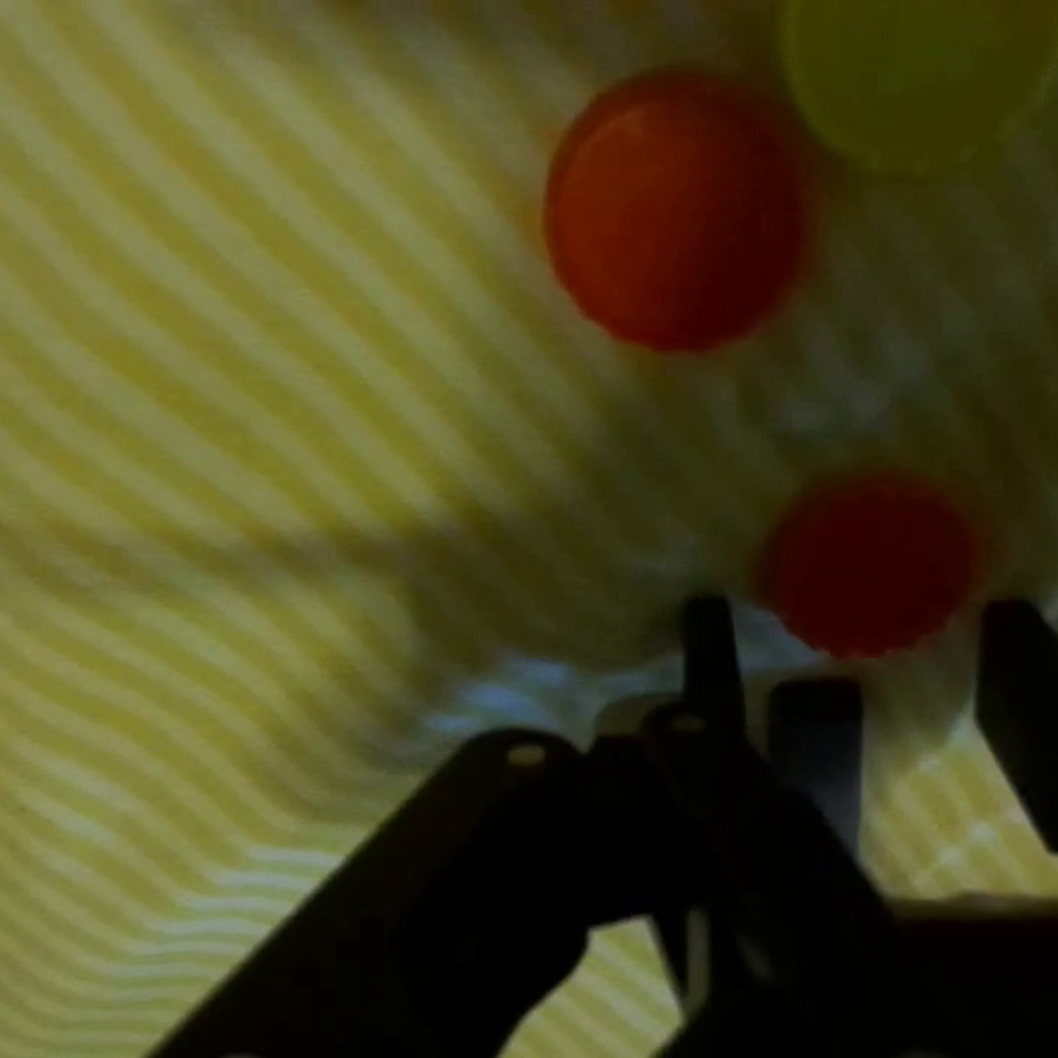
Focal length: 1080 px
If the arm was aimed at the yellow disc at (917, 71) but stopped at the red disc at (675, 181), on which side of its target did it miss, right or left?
left
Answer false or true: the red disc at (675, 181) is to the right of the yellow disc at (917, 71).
false
